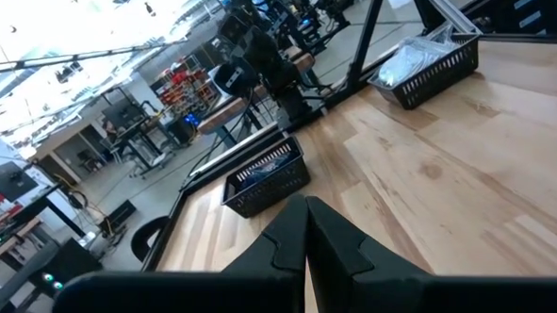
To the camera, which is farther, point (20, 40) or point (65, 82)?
point (65, 82)

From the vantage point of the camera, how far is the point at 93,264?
11.112ft

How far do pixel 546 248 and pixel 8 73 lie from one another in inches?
237.24

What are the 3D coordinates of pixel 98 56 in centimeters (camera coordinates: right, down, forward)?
(-287.8, -160.4, 485.2)

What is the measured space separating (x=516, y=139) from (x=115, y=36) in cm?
566.7

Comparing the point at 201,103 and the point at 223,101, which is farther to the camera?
the point at 201,103

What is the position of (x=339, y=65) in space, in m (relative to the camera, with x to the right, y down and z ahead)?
(0.791, -1.176, 3.968)

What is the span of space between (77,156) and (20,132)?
0.832 meters

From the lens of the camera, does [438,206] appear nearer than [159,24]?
Yes

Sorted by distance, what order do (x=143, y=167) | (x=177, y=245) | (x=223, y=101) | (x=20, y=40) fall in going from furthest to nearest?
(x=143, y=167) → (x=20, y=40) → (x=223, y=101) → (x=177, y=245)

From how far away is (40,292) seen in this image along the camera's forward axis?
10.417ft

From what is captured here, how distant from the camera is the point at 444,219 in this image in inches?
11.46

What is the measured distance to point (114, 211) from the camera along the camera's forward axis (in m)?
4.682

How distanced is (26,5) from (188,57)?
2.235 meters

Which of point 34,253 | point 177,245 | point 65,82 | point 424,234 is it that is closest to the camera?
point 424,234

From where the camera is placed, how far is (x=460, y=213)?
28.6 centimetres

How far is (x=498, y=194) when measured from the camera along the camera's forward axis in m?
0.279

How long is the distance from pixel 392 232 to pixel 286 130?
46.9 centimetres

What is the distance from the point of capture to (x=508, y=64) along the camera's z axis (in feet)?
1.474

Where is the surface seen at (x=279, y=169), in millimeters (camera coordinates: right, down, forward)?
(1, 20, 473)

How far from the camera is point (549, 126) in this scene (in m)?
0.310

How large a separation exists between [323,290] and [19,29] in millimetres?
5838

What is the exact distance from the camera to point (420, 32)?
29.47 inches
